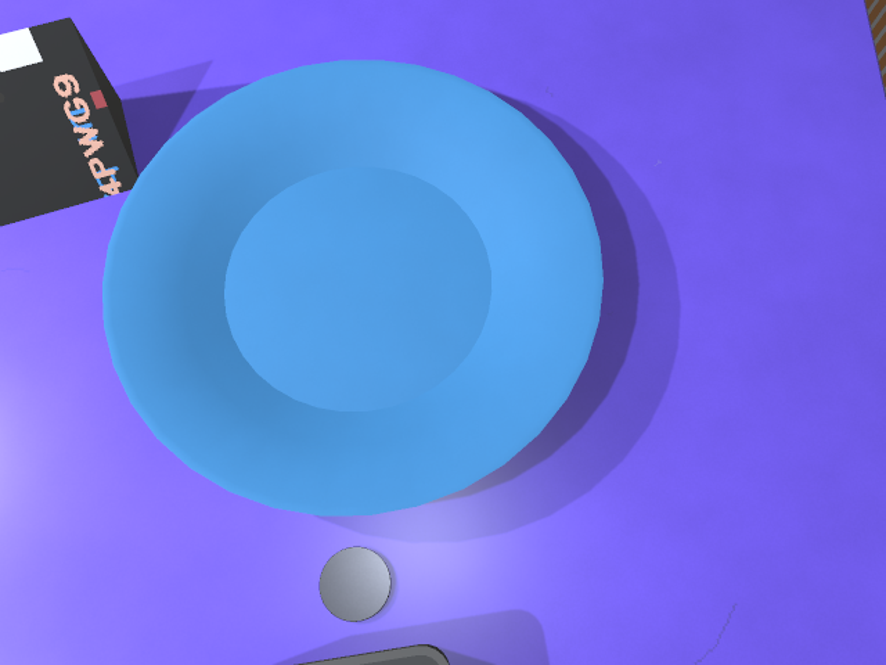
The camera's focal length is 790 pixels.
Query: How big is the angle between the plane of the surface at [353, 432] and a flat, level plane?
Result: about 25°
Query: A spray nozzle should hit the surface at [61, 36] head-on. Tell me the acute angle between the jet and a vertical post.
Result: about 47°
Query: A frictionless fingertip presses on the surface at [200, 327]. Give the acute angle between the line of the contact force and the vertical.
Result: about 25°
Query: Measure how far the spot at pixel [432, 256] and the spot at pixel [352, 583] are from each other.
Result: about 12.0 cm
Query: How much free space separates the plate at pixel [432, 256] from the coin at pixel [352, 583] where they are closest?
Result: about 2.0 cm
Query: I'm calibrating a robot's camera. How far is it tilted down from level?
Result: about 70°
